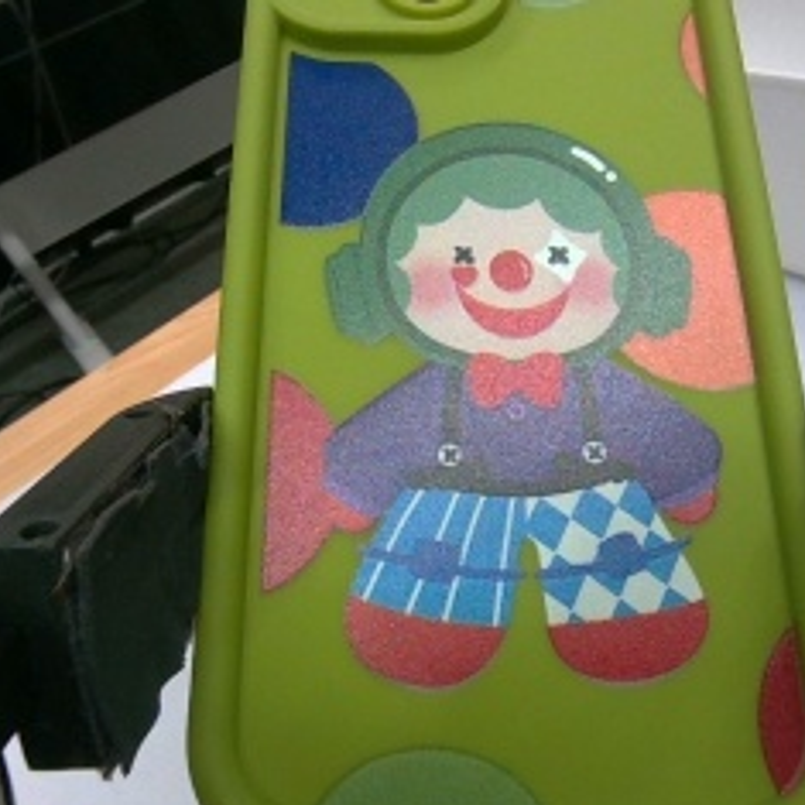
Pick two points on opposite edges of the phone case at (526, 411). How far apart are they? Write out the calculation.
True size ≈ 6.8 cm
Edges: (217, 411), (803, 411)
Size in the image = 803 - 217 = 586 px
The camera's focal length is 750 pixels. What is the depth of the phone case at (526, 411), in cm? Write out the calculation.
Depth = focal length * true size / size in the image = 750 * 6.8 / 586 = 8.7 cm
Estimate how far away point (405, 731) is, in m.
0.076
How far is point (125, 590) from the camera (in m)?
0.070
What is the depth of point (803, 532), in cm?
8.5
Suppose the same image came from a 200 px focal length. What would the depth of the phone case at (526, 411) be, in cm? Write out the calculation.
Depth = focal length * true size / size in the image = 200 * 6.8 / 586 = 2.3 cm
